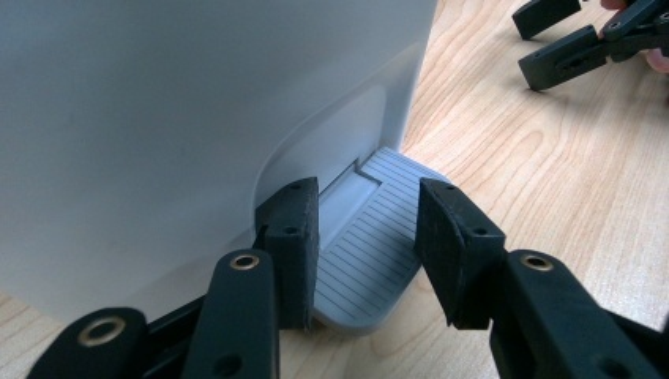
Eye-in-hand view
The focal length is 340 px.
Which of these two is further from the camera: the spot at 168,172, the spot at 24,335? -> The spot at 24,335, I'd say.
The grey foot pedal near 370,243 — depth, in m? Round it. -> Approximately 0.11 meters.
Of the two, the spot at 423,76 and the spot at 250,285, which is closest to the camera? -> Going with the spot at 250,285.
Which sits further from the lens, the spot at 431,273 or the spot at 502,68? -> It's the spot at 502,68.
